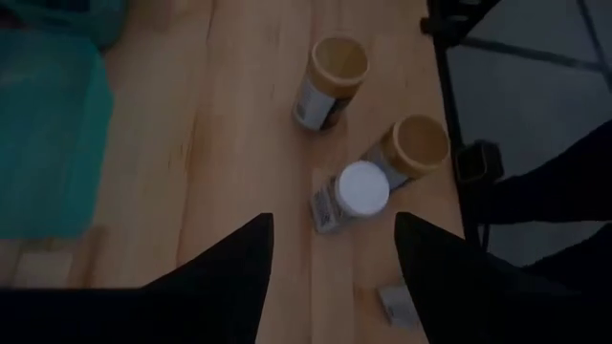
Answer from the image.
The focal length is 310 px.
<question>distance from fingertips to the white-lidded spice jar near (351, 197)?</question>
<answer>Around 5.8 inches.</answer>
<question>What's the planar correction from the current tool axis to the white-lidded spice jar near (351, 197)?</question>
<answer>Right by 1.0 inches / down by 1.9 inches.</answer>
